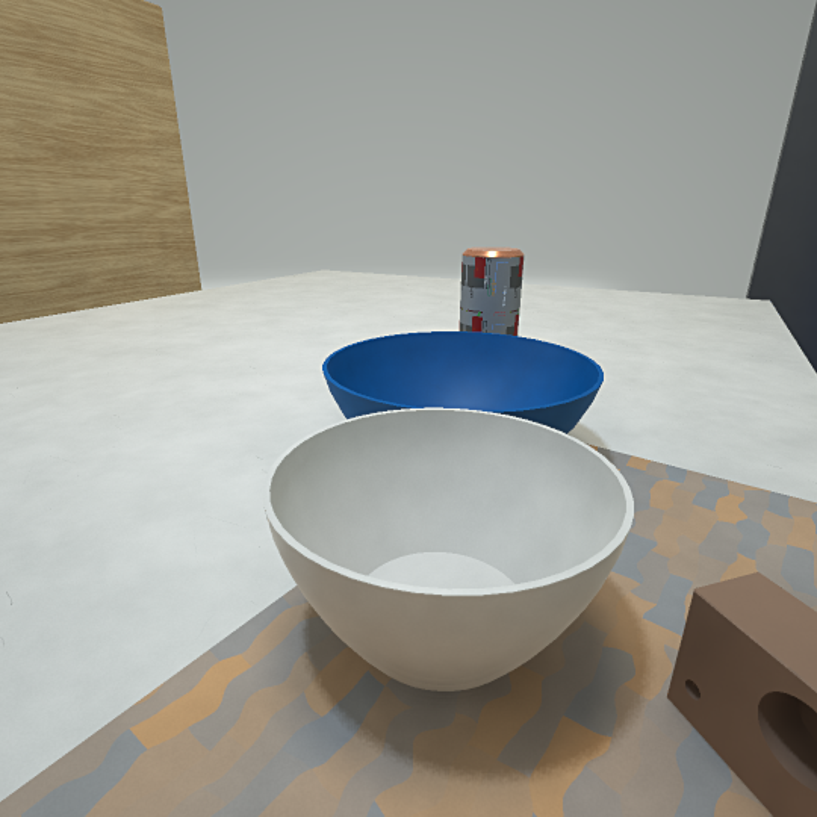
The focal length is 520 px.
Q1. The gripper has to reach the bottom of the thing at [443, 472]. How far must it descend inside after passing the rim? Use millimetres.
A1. 67 millimetres.

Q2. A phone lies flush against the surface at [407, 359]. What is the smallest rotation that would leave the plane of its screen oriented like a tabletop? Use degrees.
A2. 65 deg.

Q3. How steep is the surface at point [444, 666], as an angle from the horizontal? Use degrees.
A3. 65 deg.

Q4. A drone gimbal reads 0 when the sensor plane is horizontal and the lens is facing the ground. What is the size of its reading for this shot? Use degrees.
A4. 69 deg.

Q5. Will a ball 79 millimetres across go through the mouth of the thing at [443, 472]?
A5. Yep.

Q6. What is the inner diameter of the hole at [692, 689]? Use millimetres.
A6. 6 millimetres.

